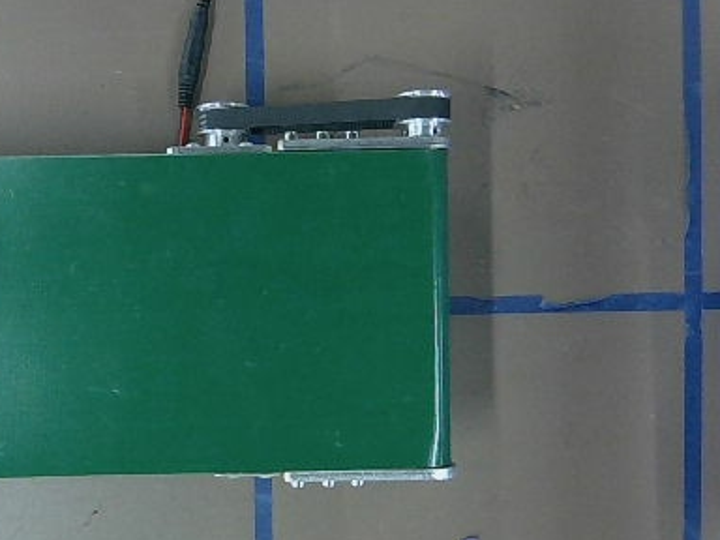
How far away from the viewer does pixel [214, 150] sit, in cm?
Roughly 40.2 cm.
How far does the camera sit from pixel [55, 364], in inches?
Roughly 15.5 in.
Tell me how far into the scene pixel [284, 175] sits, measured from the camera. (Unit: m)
Roughly 0.405 m.
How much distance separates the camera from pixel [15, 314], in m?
Roughly 0.392 m.
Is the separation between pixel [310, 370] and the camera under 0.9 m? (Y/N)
Y.
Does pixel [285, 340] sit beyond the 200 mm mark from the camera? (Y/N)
Y.
